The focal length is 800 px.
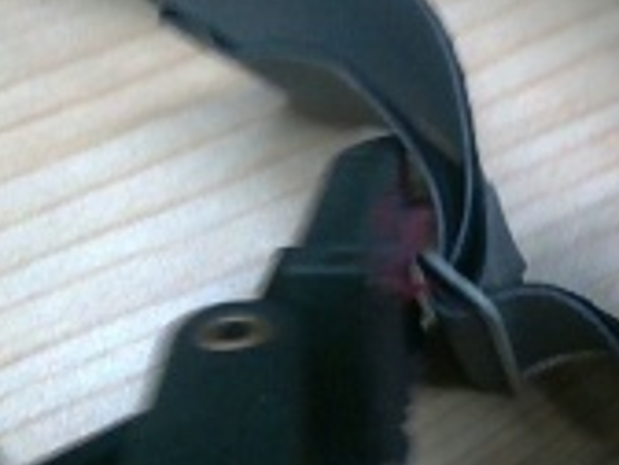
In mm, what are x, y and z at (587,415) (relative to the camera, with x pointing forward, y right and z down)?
(101, 36, 24)

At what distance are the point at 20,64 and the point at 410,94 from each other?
8.9 centimetres

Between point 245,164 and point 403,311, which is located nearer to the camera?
point 403,311

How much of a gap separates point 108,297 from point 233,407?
72 mm

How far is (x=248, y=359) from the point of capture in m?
0.07

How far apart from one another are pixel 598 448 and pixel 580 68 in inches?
2.51

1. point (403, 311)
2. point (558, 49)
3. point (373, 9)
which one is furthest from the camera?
point (558, 49)

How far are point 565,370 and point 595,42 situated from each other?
63 mm

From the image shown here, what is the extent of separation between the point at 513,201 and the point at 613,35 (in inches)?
1.49

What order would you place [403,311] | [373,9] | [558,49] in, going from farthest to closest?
[558,49] > [373,9] > [403,311]

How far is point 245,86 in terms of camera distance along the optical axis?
0.15 metres

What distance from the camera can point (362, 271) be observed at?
7.4 cm

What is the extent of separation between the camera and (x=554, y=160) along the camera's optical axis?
0.12 metres

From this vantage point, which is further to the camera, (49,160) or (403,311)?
(49,160)

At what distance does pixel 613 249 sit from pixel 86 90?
0.320 feet

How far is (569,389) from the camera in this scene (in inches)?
3.88

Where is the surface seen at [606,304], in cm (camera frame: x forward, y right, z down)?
(10.5, 4.1, 1.0)

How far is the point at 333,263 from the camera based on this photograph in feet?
0.25

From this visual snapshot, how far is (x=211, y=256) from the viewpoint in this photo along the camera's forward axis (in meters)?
0.13

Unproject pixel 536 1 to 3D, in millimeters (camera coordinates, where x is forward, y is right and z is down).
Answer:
(140, 41, -42)

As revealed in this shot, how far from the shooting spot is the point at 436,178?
0.10 meters

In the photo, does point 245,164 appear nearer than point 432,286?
No

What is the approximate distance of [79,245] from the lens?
0.14 metres
